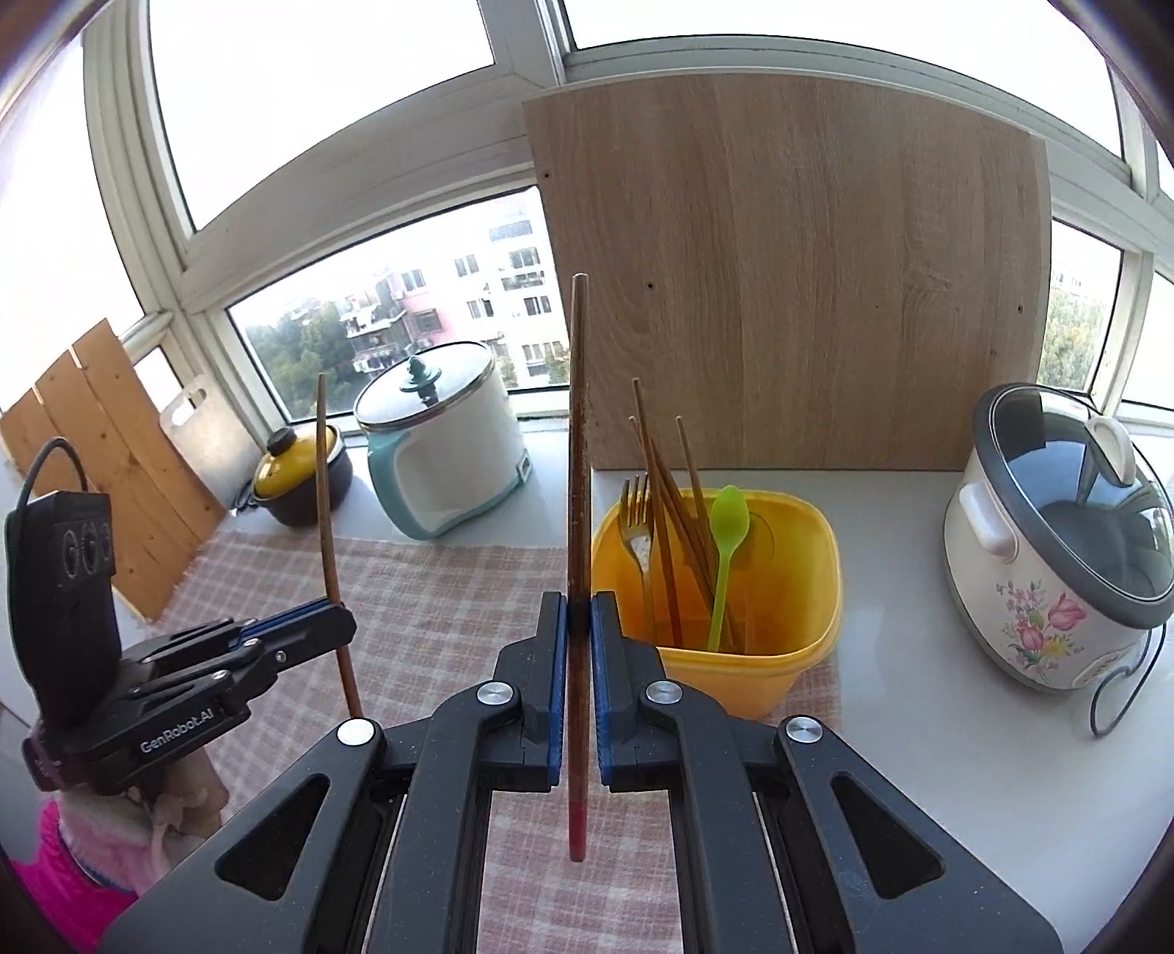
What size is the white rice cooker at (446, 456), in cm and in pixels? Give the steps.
Real size ≈ 18.4 cm
Opposite edges: (409, 358), (470, 517)
Apparent size = √((470 - 409)² + (517 - 358)²) = 170 px
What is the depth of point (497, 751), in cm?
6.9
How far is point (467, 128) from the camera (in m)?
0.34
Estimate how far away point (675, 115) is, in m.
0.28
